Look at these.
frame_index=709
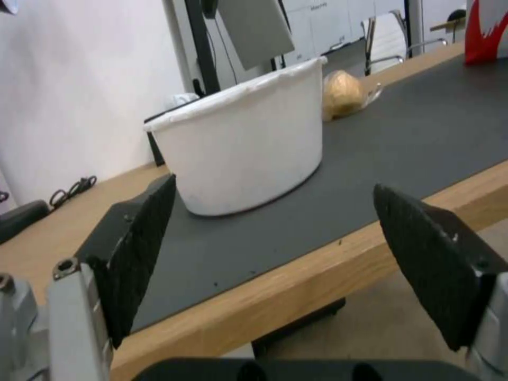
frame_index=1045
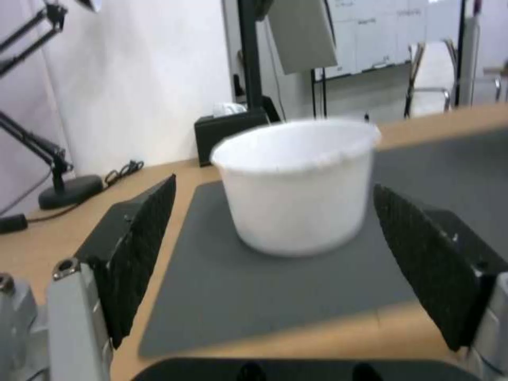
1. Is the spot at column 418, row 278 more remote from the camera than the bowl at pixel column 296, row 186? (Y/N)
N
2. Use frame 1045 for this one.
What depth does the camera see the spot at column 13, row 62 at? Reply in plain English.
The camera sees the spot at column 13, row 62 at a depth of 590 mm.
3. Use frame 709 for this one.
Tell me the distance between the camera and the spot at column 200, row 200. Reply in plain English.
In camera coordinates, the spot at column 200, row 200 has a depth of 275 mm.
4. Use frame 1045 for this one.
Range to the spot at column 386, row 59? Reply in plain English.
The photo places the spot at column 386, row 59 at a depth of 2830 mm.
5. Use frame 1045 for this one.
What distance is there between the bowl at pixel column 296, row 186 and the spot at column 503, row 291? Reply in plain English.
Measured point to point, the bowl at pixel column 296, row 186 and the spot at column 503, row 291 are 205 mm apart.
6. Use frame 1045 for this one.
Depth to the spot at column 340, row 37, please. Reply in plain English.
The spot at column 340, row 37 lies at roughly 2744 mm from the camera.
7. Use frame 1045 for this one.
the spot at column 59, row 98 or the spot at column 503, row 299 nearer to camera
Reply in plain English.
Looking at the spot at column 59, row 98 and the spot at column 503, row 299, the camera sits closer to the spot at column 503, row 299.
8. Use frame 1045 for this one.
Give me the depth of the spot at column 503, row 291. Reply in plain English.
The spot at column 503, row 291 sits 66 mm from the camera.
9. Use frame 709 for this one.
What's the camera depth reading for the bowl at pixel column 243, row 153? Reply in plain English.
From where the picture was taken, the bowl at pixel column 243, row 153 is about 241 mm away.
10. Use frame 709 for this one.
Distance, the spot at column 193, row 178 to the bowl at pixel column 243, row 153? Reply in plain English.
The bowl at pixel column 243, row 153 lies at a distance from the spot at column 193, row 178 of about 59 mm.
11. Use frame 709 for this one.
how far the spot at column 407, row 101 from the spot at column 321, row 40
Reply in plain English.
The actual distance between the spot at column 407, row 101 and the spot at column 321, row 40 is close to 2739 mm.
